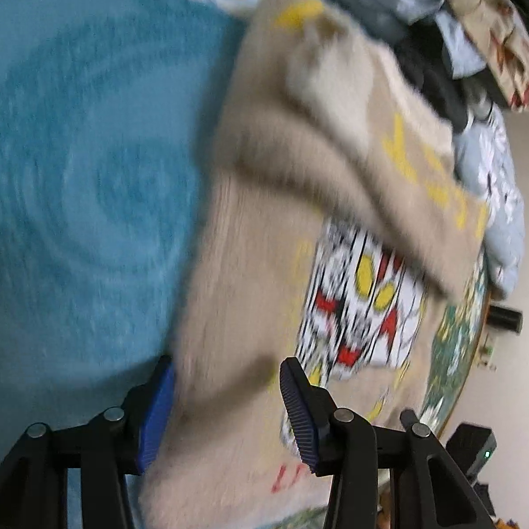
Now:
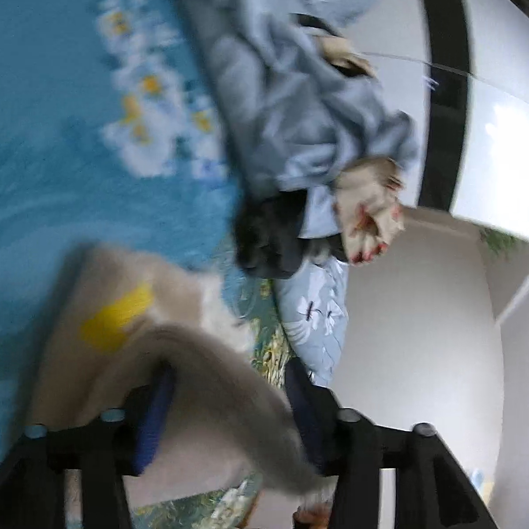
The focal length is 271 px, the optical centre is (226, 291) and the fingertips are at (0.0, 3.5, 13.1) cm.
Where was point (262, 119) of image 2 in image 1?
out of view
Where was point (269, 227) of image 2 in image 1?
[419, 64]
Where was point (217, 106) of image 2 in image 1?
out of view
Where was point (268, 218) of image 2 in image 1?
[412, 55]
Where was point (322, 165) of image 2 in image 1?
out of view
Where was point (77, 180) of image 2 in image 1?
[177, 30]
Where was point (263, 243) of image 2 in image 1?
[420, 84]
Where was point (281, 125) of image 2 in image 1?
out of view
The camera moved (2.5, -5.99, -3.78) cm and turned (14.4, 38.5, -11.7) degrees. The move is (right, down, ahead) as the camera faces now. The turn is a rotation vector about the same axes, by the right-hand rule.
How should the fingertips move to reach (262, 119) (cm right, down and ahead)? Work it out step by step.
In image 1: out of view, so can't triangulate
Estimated depth ≈ 25.1 cm
Right of the camera ≈ 3.9 cm
Down from the camera ≈ -18.7 cm
Offset = (right, down, depth) − fingertips = (3.9, -18.7, 25.1) − (0.0, 3.5, 13.1) = (3.9, -22.2, 12.0) cm
Between the fingers? no
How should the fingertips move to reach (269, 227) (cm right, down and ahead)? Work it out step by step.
In image 1: (419, 64)
Lens distortion: too large to triangulate
Estimated depth ≈ 32.3 cm
Right of the camera ≈ 5.3 cm
Down from the camera ≈ -7.8 cm
Offset = (right, down, depth) − fingertips = (5.3, -7.8, 32.3) − (0.0, 3.5, 13.1) = (5.3, -11.3, 19.2) cm
Between the fingers? no
